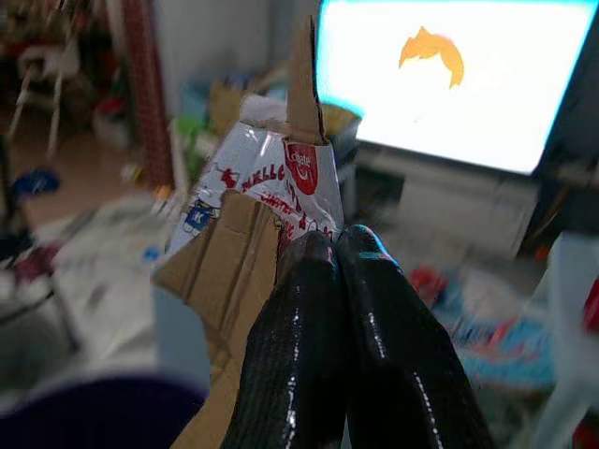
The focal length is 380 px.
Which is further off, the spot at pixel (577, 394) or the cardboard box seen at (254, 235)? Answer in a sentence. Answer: Comparing the cardboard box seen at (254, 235) and the spot at pixel (577, 394), the more distant object is the spot at pixel (577, 394).
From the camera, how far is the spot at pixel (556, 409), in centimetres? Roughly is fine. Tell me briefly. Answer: The depth of the spot at pixel (556, 409) is 60 cm.
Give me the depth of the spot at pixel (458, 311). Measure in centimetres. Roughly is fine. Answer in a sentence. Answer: The spot at pixel (458, 311) is at a depth of 107 cm.
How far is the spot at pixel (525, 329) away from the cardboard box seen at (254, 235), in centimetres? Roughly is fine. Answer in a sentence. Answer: The estimated distance from the cardboard box seen at (254, 235) to the spot at pixel (525, 329) is 92 cm.
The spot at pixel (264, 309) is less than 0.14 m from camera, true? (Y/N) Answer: Y
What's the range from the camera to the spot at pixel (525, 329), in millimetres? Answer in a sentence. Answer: The spot at pixel (525, 329) appears at a camera distance of 854 mm.
